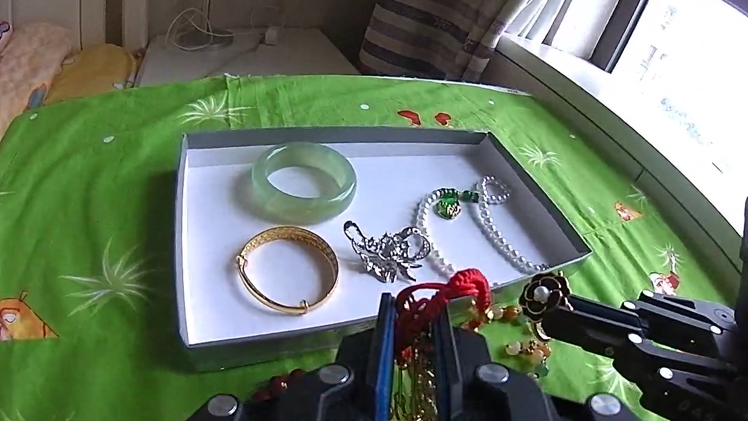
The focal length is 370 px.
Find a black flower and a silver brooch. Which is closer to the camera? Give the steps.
Black flower: at (535, 307), depth: about 18.6 cm
Silver brooch: at (387, 256), depth: about 23.2 cm
Depths: 18.6 < 23.2
Closer: black flower
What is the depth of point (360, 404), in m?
0.07
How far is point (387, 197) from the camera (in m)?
0.29
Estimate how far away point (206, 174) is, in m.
0.24
